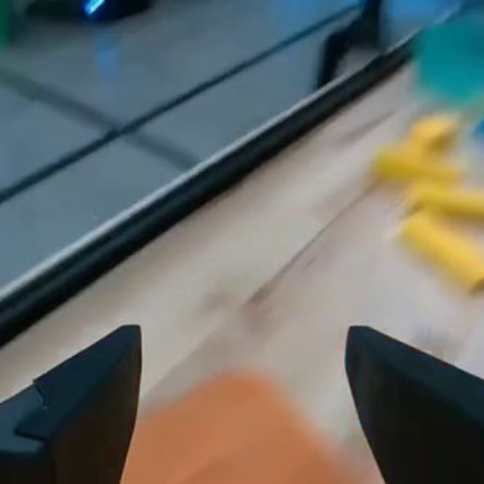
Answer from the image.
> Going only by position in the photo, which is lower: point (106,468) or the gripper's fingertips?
point (106,468)
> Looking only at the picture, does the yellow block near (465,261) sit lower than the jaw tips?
no
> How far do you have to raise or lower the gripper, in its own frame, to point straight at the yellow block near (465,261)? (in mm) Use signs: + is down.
58
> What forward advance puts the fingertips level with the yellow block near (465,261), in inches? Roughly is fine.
9
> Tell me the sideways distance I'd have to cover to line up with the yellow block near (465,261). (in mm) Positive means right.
182
